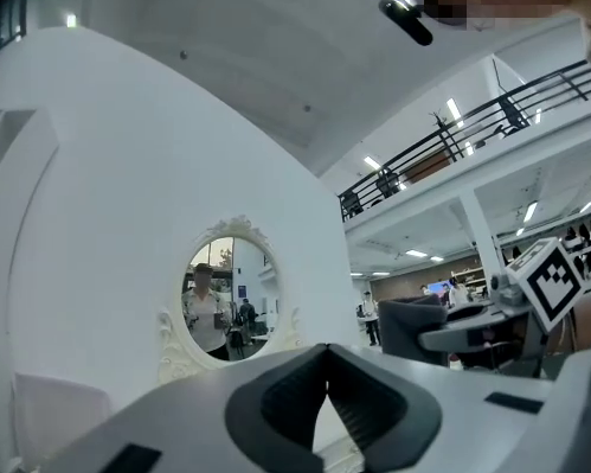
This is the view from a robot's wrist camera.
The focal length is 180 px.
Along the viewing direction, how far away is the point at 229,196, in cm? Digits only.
89

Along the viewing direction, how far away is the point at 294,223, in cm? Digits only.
106

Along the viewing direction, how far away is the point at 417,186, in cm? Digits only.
234

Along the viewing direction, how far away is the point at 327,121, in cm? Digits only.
380

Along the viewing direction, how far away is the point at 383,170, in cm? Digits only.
317

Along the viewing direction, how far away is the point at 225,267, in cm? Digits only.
80

